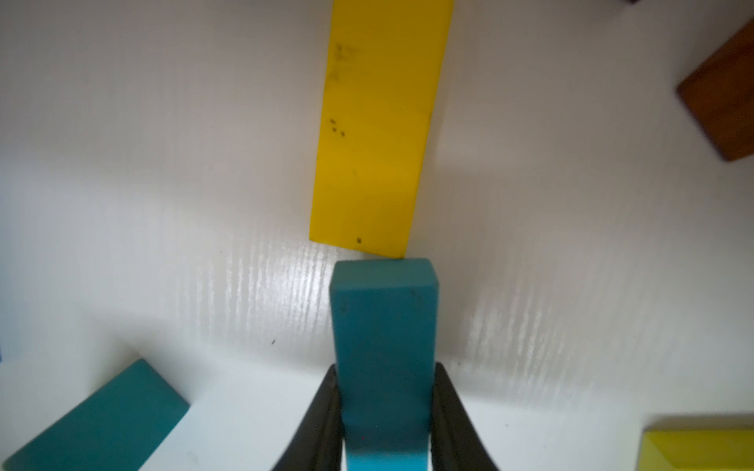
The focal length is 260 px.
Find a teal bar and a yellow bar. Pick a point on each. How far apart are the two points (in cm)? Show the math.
Teal bar: pixel (383, 293), depth ≈ 7.1 cm
Yellow bar: pixel (388, 36), depth ≈ 7.4 cm
Gap in the image plane ≈ 6.6 cm
Depth gap = 7.4 - 7.1 = 0.3 cm
Distance = sqrt(gap in the image plane^2 + depth gap^2) = sqrt(6.6^2 + 0.3^2) = 6.6 cm
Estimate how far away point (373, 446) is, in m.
0.085
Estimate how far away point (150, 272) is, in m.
0.100
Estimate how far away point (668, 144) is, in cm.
8.7
